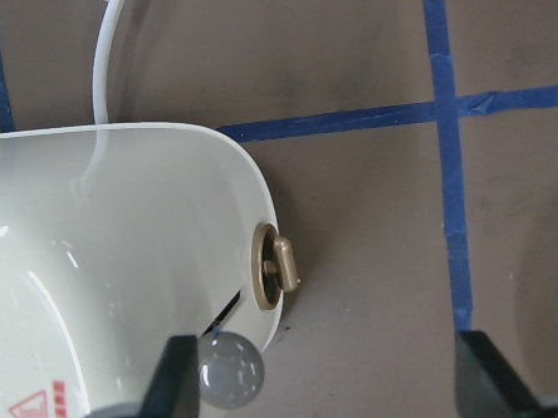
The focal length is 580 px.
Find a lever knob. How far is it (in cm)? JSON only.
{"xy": [229, 372], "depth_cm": 17.2}
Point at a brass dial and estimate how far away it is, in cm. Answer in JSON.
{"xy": [279, 267], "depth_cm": 27.2}
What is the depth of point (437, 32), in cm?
27.6
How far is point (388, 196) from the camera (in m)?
0.293
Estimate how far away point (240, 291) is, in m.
0.241
